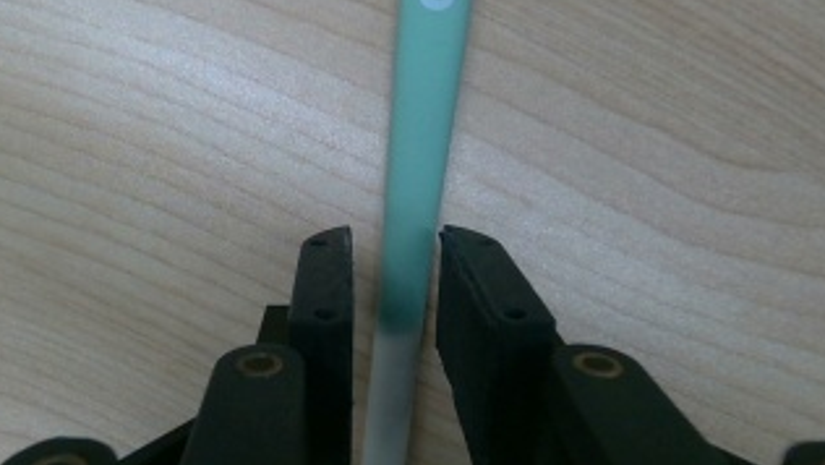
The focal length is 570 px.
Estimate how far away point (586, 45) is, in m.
0.118
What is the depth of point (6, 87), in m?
0.123
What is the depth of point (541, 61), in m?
0.119
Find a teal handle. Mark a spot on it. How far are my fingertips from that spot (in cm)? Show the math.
Where the fingertips would meet: at (393, 270), depth ≈ 11.2 cm
Teal handle: at (424, 77), depth ≈ 11.4 cm
Ahead = object depth − fingertip depth = 11.4 − 11.2 = 0.2 cm
Right of the fingertips ≈ 0.6 cm
Down from the fingertips ≈ -3.9 cm
Distance = √(ahead² + right² + down²) = √(0.2² + 0.6² + (-3.9)²) = 4.0 cm
